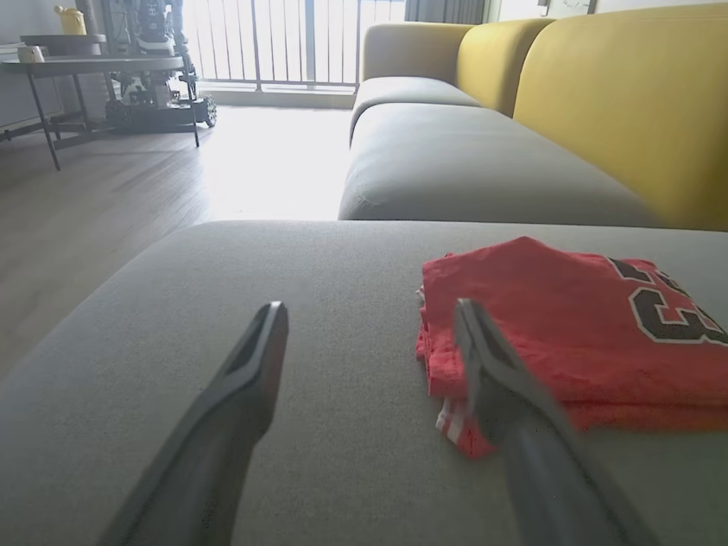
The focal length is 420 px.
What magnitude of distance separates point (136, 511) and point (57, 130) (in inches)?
125.25

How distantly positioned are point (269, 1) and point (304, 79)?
669 millimetres

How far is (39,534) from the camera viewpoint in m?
0.20

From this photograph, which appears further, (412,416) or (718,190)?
(718,190)

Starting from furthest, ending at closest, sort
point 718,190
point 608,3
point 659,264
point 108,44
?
1. point 108,44
2. point 608,3
3. point 718,190
4. point 659,264

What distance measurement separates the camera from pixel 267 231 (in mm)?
517

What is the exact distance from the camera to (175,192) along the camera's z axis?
5.770ft

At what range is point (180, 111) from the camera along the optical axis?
8.923 feet

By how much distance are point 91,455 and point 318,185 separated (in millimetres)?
1751

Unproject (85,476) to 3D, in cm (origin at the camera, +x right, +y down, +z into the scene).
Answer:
(-15.6, 11.4, 23.0)

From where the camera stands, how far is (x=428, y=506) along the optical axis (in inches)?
8.67

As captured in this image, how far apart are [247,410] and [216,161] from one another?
7.567 feet

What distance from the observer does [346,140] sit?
272.3 cm

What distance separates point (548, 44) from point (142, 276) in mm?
1446

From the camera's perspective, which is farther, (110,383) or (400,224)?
(400,224)

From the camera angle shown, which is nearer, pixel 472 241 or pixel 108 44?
pixel 472 241

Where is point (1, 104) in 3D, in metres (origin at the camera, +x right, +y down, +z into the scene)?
(-1.793, -0.832, 2.032)

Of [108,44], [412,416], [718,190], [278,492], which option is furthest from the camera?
[108,44]

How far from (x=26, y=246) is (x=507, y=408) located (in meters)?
1.64

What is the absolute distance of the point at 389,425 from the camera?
259mm

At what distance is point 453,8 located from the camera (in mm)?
3376

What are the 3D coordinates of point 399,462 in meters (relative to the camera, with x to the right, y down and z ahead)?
(0.020, 0.109, 0.239)

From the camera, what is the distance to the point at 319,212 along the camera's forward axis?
5.291 ft
